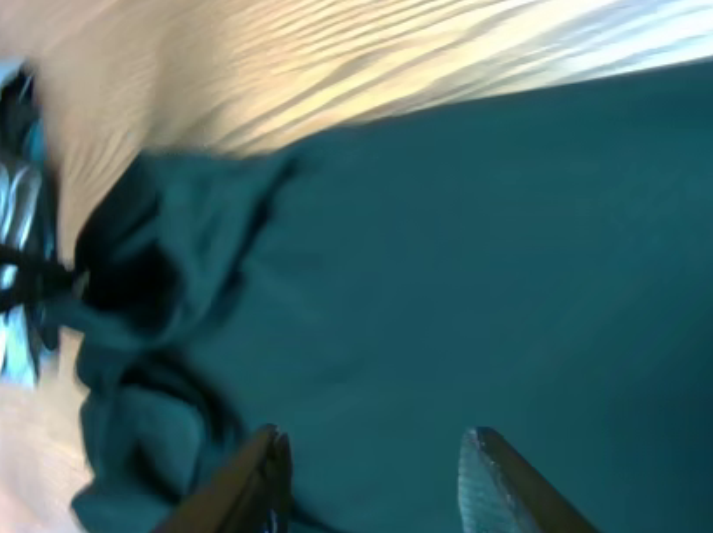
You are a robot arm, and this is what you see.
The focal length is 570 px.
(1) Tell me the distance from the viewpoint to the fabric at column 605, row 267.
Solution: ~18.7cm.
(2) Is the fabric at column 605, row 267 to the gripper's left or to its right?
Solution: Right.
